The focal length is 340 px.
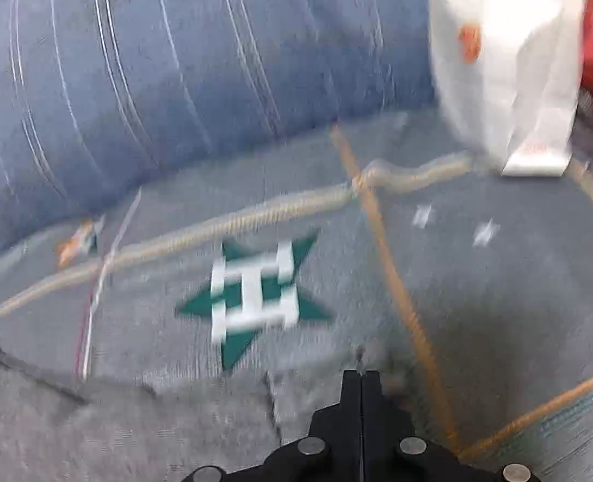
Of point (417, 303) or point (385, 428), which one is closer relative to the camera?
point (385, 428)

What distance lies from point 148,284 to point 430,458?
283mm

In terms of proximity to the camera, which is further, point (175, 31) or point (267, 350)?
point (175, 31)

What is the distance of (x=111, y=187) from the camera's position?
414 mm

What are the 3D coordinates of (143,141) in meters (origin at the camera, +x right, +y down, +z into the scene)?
(-0.202, -0.132, 0.395)

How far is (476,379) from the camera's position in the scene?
0.525 feet

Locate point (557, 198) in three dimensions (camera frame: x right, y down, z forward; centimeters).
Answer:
(23.4, -4.8, 24.0)

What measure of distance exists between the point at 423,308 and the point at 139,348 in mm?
216

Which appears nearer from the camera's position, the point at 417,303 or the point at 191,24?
the point at 417,303

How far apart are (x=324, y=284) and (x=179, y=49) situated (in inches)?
13.44

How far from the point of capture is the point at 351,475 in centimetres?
6.6

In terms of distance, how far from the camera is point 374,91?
0.396 meters

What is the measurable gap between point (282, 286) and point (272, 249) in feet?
0.136

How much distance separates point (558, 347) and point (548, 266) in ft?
0.222

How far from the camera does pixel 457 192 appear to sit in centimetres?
26.8

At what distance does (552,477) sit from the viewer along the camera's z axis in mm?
104

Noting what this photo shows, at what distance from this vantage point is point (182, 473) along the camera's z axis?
0.522 feet

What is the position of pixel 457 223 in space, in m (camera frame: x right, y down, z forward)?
(0.125, -0.016, 0.244)

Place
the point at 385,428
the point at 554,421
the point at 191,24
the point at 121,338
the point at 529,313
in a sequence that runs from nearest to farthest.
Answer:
the point at 385,428 → the point at 554,421 → the point at 529,313 → the point at 121,338 → the point at 191,24

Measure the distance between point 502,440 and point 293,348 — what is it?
5.40 inches

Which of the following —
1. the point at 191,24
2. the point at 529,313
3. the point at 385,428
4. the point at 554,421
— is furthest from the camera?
the point at 191,24

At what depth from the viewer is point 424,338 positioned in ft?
0.614

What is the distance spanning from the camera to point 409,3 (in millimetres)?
330
